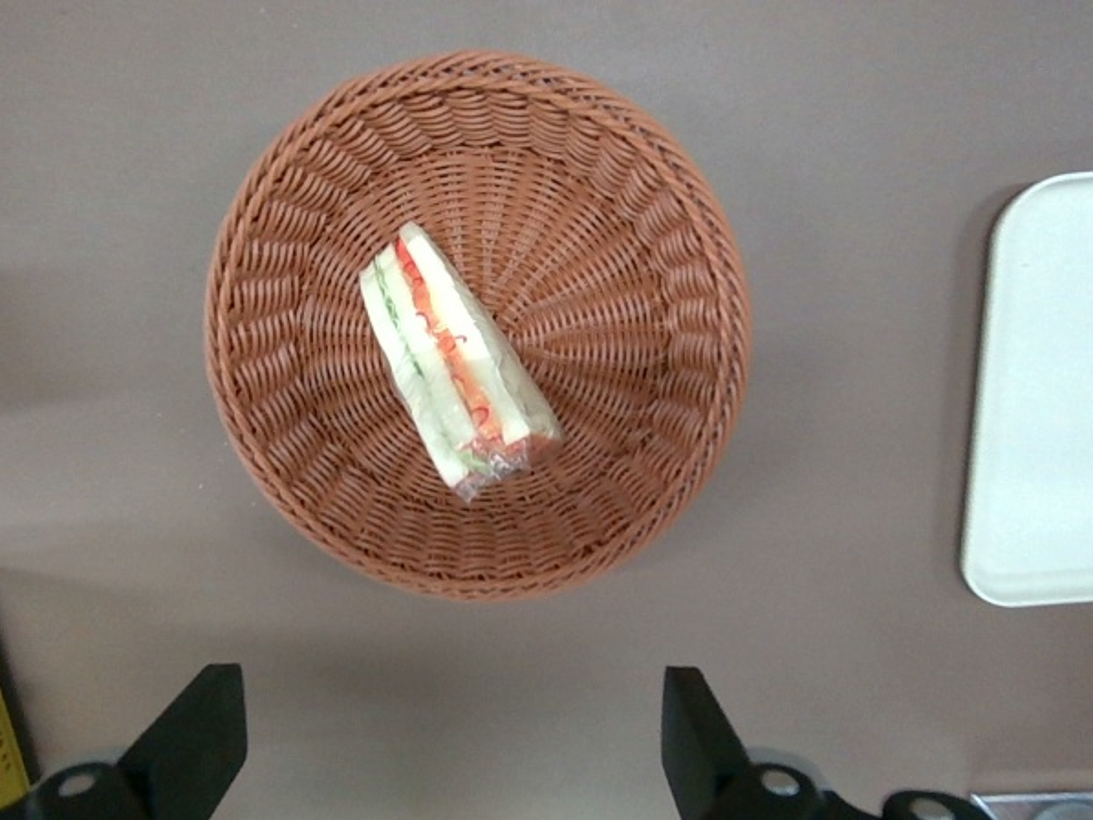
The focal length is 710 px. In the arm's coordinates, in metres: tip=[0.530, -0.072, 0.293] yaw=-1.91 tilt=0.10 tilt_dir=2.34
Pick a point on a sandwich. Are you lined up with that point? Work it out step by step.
Sandwich: pixel (454, 357)
Going straight down, the gripper lands at: (499, 472)
Offset right in the picture ≈ -0.022 m
Offset up in the picture ≈ 0.048 m
Picture right, in the arm's axes = (cos(yaw), sin(yaw)) = (cos(-1.91), sin(-1.91)) = (-0.333, -0.943)
Picture up, in the arm's axes = (-sin(yaw), cos(yaw)) = (0.943, -0.333)
Move = offset right × picture right + offset up × picture up = -0.022 × (-0.333, -0.943) + 0.048 × (0.943, -0.333) = (0.053, 0.005) m
Target = tip + move = (0.530, -0.072) + (0.053, 0.005) = (0.583, -0.067) m
Length of the move = √(0.053² + 0.005²) = 0.053 m
Lined up (within 0.02 m)? 0.053 ≥ 0.02, so no
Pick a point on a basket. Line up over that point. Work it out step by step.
Basket: pixel (654, 220)
Going straight down, the gripper lands at: (499, 472)
Offset right in the picture ≈ 0.079 m
Offset up in the picture ≈ 0.113 m
Picture right, in the arm's axes = (cos(yaw), sin(yaw)) = (cos(-1.91), sin(-1.91)) = (-0.333, -0.943)
Picture up, in the arm's axes = (-sin(yaw), cos(yaw)) = (0.943, -0.333)
Move = offset right × picture right + offset up × picture up = 0.079 × (-0.333, -0.943) + 0.113 × (0.943, -0.333) = (0.080, -0.112) m
Target = tip + move = (0.530, -0.072) + (0.080, -0.112) = (0.610, -0.184) m
Length of the move = √(0.080² + (-0.112)²) = 0.138 m
Lined up already (within 0.02 m)? 0.138 ≥ 0.02, so no
